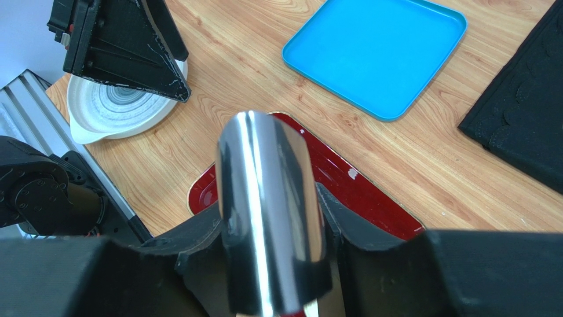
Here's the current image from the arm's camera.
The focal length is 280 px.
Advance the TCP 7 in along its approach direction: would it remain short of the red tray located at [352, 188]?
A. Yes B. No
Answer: B
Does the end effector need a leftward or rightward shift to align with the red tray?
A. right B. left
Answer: A
